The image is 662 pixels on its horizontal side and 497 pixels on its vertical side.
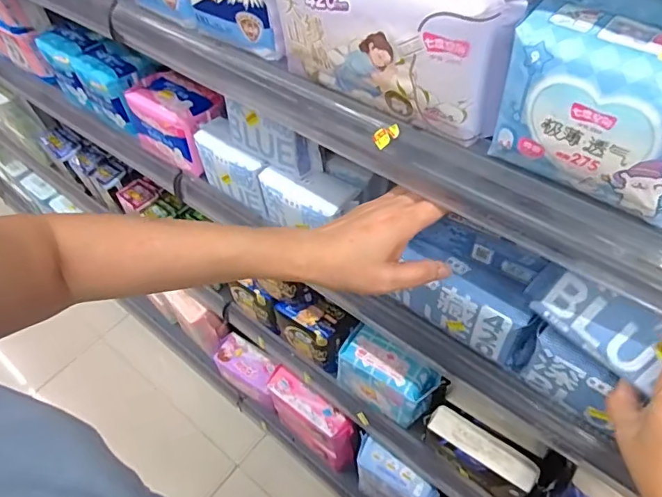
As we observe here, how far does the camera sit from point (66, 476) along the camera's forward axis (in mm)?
261

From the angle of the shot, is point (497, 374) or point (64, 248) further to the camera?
point (497, 374)

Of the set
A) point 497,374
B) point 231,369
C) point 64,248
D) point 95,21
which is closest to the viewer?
point 64,248

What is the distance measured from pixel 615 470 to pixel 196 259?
1.337 ft

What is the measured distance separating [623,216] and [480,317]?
17.9cm

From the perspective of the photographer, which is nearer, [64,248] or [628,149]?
[628,149]

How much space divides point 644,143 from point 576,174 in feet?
0.15

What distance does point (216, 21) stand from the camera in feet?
1.48

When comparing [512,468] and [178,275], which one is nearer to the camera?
[178,275]

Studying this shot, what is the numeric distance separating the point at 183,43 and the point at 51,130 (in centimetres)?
84.6

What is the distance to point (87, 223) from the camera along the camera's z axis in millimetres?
380

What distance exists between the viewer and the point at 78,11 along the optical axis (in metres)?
0.61

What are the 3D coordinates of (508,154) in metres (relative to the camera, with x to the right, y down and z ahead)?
(0.117, -0.062, 0.333)

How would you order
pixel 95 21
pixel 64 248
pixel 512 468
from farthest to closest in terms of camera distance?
pixel 512 468 > pixel 95 21 > pixel 64 248

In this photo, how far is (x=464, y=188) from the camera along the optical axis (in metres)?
0.36

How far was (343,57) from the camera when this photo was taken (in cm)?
36.6

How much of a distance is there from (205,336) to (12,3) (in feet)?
2.47

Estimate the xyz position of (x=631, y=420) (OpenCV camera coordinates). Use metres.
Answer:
(0.197, 0.112, 0.331)

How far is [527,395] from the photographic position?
0.49 meters

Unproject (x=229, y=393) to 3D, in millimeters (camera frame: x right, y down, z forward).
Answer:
(-247, 354, 1234)

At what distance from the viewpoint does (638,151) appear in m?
0.27

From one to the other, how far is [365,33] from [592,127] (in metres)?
0.15

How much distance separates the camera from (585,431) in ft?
1.51
